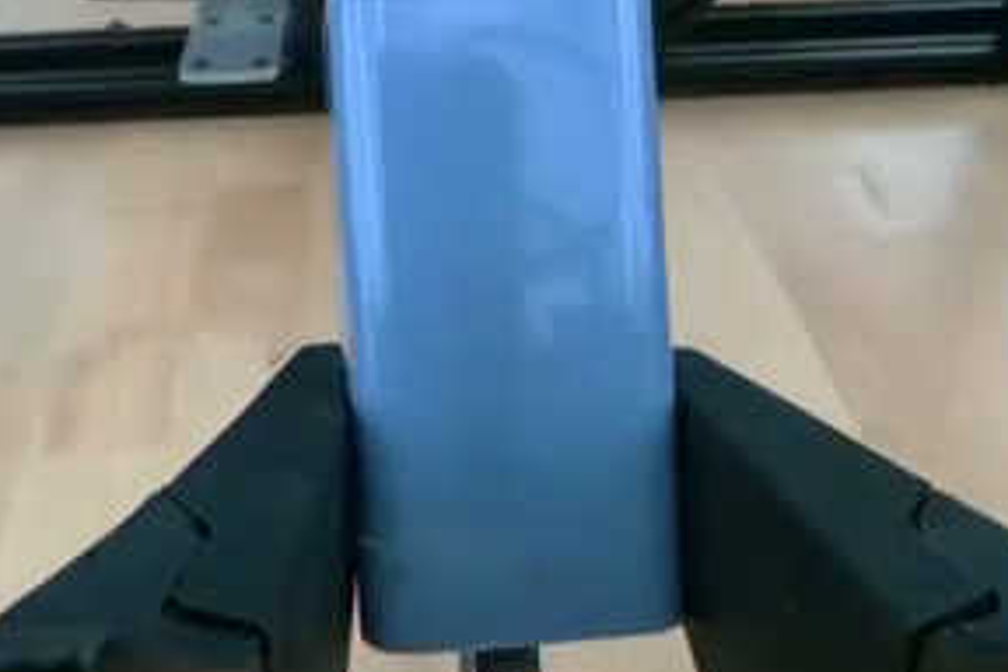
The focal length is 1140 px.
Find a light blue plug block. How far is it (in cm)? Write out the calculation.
Position in the image: (491, 57)
Edge pixels: (347, 315), (665, 297)
Size in pixels = sqrt((665 - 347)**2 + (315 - 297)**2) = 319 px
Actual size ~ 2.5 cm
Distance = focal length * actual size / size in pixels = 1140 * 2.5 / 319 = 8.9 cm
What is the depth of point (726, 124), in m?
0.55
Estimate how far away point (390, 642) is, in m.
0.09
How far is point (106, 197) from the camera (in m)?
0.51
